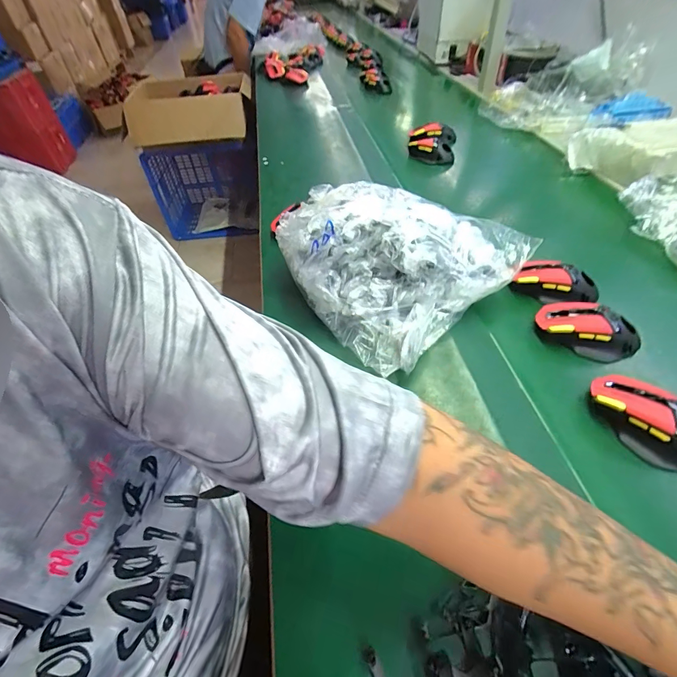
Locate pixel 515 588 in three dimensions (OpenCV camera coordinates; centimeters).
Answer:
(10.0, 14.0, 20.6)

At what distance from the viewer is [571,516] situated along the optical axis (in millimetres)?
206

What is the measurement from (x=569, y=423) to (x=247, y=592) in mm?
392

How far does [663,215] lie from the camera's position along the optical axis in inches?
21.90

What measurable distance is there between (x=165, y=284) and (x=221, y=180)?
2.00 meters

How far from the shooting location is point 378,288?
490 mm

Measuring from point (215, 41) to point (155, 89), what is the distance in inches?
15.84

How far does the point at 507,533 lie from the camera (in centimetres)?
19.8

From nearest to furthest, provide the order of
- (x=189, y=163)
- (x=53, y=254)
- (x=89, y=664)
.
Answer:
(x=53, y=254) → (x=89, y=664) → (x=189, y=163)

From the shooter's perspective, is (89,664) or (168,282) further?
(89,664)

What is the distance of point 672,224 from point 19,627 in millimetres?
813

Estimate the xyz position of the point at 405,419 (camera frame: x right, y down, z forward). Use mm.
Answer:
(39, 48, 215)

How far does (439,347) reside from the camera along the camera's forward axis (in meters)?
0.47

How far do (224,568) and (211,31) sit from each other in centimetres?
214.3

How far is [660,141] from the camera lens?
61.5 centimetres

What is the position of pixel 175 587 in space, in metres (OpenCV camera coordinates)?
(-0.135, 0.206, 0.303)

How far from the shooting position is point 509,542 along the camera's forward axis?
197mm

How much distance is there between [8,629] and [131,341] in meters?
0.16

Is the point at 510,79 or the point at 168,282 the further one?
the point at 510,79

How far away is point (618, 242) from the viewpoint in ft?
1.94

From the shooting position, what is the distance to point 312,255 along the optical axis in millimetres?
502

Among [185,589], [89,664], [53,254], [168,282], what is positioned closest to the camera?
[53,254]
